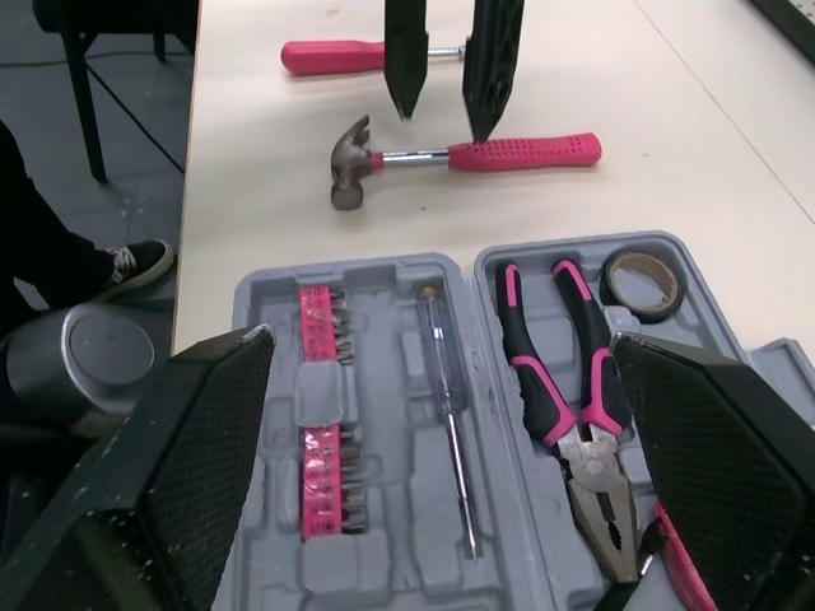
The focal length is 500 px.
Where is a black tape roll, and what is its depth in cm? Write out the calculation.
Location: (629, 260)
Endpoints: (604, 266), (680, 304)
Size in the image = √((680 − 604)² + (304 − 266)²) = 85 px
Real size ≈ 4.2 cm
Distance = focal length × real size / size in the image = 500 × 4.2 / 85 = 24.7 cm
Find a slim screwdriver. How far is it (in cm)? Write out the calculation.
Location: (442, 357)
Endpoints: (430, 288), (479, 553)
Size in the image = √((479 − 430)² + (553 − 288)²) = 269 px
Real size ≈ 12.4 cm
Distance = focal length × real size / size in the image = 500 × 12.4 / 269 = 23.0 cm
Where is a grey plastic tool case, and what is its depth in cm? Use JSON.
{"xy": [409, 565], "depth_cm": 19.3}
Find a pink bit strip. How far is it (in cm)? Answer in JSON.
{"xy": [567, 420], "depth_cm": 21.5}
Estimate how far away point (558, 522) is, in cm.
19.5
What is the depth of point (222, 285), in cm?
28.1
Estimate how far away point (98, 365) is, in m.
0.315
